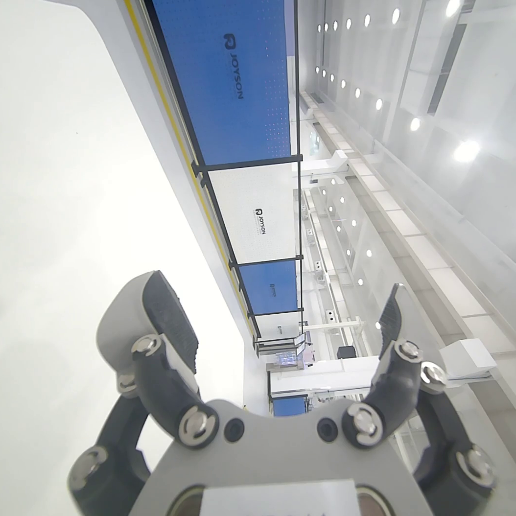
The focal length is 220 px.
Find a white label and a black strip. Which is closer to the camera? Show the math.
White label: pixel (320, 498), depth ≈ 4.7 cm
Black strip: pixel (292, 158), depth ≈ 181.0 cm
Depths: 4.7 < 181.0
Closer: white label
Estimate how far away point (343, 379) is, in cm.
364.1
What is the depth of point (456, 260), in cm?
366.2
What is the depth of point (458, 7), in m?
2.989
